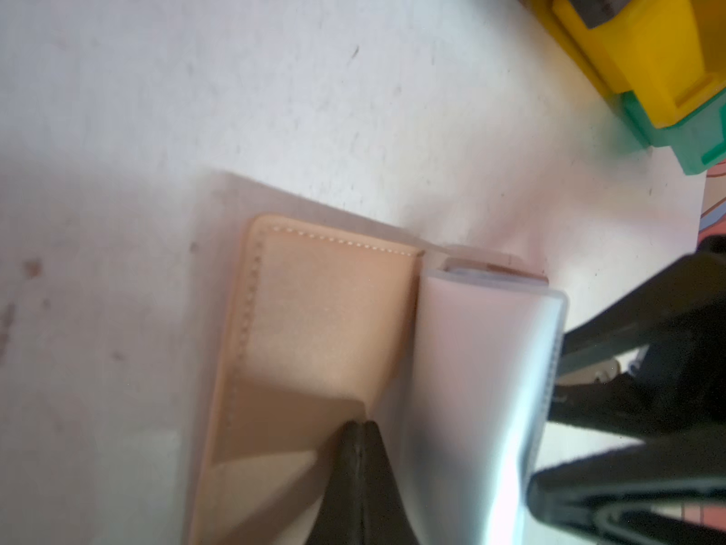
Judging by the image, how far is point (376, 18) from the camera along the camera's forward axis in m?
0.082

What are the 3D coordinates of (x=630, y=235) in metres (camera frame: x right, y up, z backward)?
(0.227, 0.030, -0.262)

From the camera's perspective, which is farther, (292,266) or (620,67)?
(620,67)

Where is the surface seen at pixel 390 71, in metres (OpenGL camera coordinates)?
(0.008, 0.054, -0.087)

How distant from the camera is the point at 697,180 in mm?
438

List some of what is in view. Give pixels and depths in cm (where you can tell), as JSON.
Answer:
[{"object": "table", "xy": [108, 141], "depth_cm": 5.4}, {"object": "curled clear sleeve", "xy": [462, 359]}, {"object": "open card holder", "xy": [326, 321], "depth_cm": 8.4}]

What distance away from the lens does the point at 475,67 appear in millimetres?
111

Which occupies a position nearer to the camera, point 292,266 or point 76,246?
point 76,246

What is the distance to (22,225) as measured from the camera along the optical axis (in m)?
0.050

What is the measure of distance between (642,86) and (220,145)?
0.670 feet

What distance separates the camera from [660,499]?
0.070 metres

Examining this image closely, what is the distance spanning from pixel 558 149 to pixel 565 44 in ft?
0.160

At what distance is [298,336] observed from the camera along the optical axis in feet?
0.264

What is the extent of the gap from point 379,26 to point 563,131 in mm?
134

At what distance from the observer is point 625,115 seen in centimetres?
22.6

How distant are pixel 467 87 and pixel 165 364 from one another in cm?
12.3

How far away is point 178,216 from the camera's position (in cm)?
6.2

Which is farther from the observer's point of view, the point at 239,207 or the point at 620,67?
the point at 620,67
